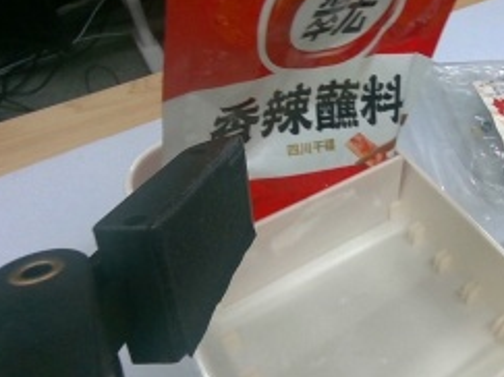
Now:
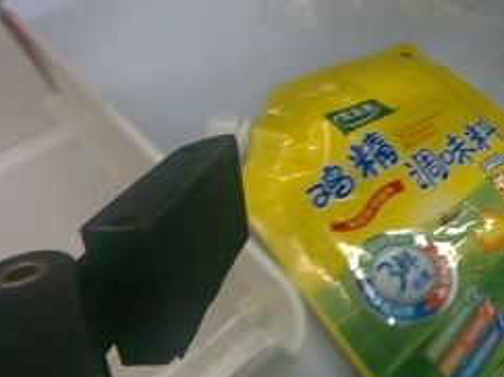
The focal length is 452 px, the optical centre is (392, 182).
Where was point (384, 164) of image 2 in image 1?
out of view
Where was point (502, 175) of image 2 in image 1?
out of view
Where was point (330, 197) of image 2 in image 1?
out of view
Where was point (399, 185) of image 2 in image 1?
out of view
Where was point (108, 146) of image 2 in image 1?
[453, 250]
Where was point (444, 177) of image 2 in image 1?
out of view
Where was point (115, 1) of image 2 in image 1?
hidden
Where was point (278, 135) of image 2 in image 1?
out of view
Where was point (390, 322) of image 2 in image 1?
out of view
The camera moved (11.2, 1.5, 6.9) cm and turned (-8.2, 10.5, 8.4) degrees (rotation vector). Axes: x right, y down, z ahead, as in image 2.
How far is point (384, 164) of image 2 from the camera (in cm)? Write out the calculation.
In image 1: out of view, so can't triangulate
Depth by eye ≈ 21.1 cm
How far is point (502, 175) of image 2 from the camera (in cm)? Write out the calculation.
In image 1: out of view, so can't triangulate
Depth by eye ≈ 21.8 cm
